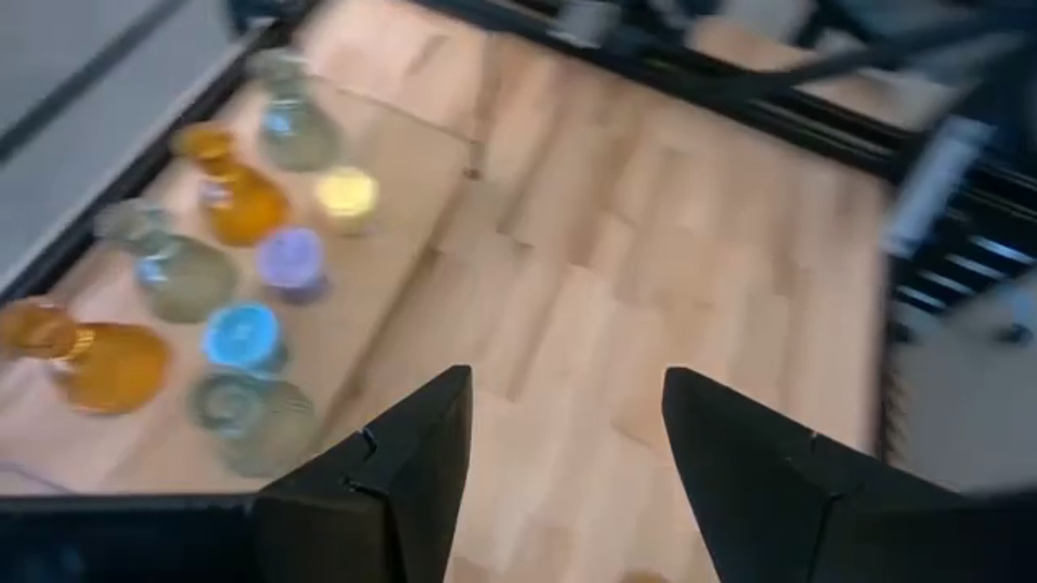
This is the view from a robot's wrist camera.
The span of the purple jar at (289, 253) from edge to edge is 1.9 inches.
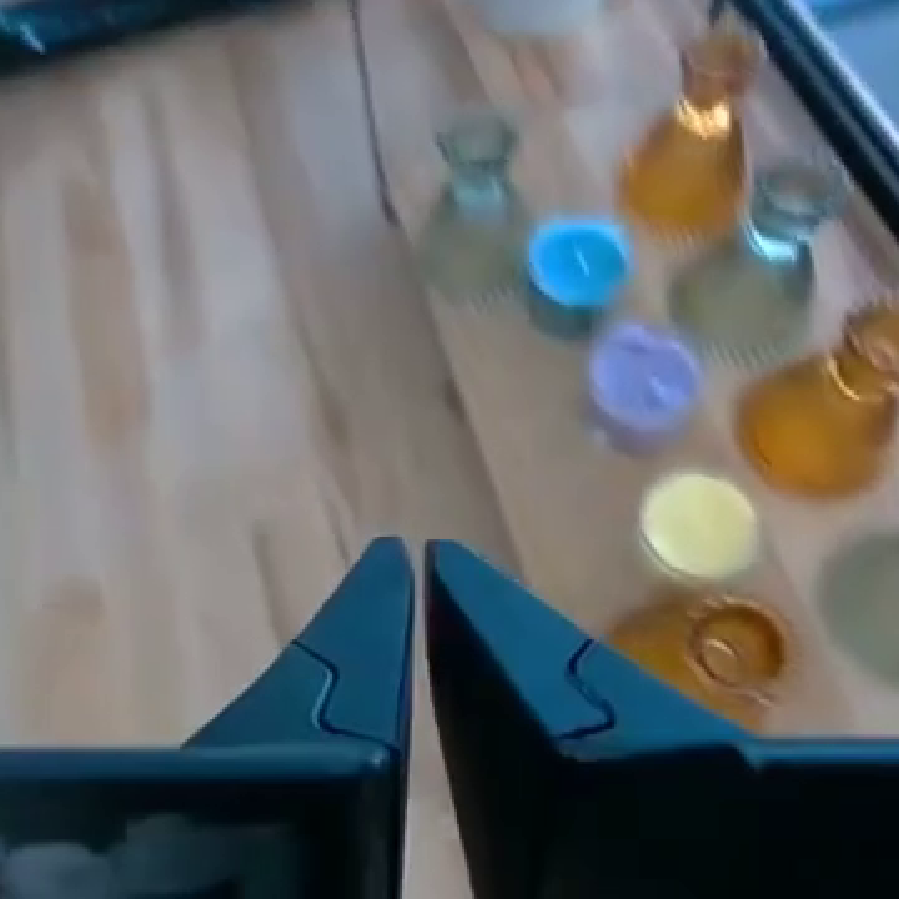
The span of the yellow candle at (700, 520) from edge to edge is 1.9 inches.
